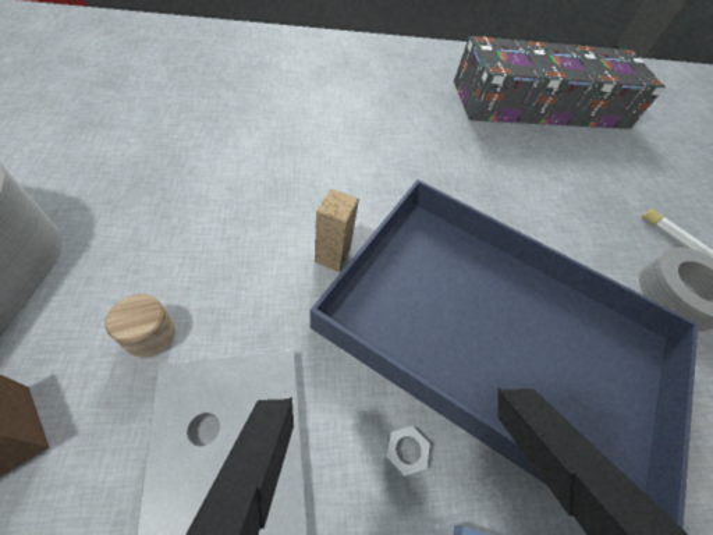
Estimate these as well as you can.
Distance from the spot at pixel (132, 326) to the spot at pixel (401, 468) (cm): 14.5
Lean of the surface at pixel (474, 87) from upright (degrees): 1
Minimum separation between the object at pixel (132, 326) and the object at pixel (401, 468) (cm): 12.4
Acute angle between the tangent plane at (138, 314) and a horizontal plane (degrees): 0
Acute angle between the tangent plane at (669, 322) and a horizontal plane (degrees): 89
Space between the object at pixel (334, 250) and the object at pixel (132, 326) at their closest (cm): 8.8
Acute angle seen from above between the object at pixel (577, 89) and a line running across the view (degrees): 5
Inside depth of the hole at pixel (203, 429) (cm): 0.8
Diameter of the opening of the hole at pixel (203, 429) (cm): 1.5
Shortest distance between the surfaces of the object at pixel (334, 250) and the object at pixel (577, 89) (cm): 19.4
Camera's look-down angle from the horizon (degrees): 56
